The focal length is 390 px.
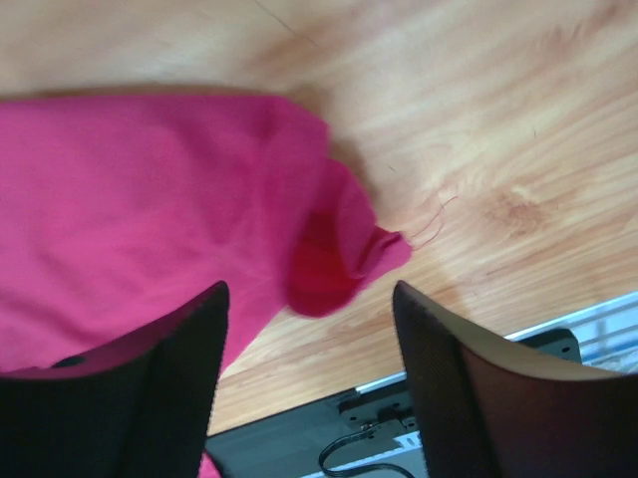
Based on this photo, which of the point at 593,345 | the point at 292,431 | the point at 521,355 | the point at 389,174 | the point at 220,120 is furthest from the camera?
the point at 292,431

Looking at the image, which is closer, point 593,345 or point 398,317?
point 398,317

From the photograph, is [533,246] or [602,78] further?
[533,246]

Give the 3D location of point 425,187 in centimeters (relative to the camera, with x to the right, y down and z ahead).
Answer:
(6.1, -2.8, 21.5)

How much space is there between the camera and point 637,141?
8.06 inches

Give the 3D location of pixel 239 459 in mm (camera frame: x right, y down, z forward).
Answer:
(-76, 226, 389)

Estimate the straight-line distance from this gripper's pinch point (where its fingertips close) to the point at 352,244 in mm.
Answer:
67

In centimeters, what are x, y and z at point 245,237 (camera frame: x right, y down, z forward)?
(-3.9, 0.0, 22.0)

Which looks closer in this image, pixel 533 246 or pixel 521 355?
pixel 521 355

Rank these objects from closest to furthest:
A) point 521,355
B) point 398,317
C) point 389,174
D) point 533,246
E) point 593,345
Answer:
point 521,355
point 398,317
point 389,174
point 533,246
point 593,345

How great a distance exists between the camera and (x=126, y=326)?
0.854 feet

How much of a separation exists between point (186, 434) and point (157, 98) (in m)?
0.145

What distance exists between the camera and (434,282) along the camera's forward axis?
0.259 meters

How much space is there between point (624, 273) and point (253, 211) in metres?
0.257

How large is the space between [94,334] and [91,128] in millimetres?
143

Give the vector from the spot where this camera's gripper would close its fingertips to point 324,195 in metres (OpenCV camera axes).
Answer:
(0.006, -0.042, 0.051)

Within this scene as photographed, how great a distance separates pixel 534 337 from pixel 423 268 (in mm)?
124

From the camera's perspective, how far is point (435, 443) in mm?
98

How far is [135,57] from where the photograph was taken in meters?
0.167

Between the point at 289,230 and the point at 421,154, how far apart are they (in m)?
0.080

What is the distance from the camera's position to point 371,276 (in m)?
0.223

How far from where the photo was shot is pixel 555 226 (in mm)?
236

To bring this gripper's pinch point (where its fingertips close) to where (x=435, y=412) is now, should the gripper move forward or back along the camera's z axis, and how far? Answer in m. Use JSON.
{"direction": "back", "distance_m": 0.050}

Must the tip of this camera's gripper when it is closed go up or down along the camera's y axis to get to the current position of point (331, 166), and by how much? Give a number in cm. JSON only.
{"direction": "up", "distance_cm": 5.6}

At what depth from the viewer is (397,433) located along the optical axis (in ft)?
1.207

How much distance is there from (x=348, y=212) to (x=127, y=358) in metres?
0.144

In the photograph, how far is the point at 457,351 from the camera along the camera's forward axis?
3.28 inches
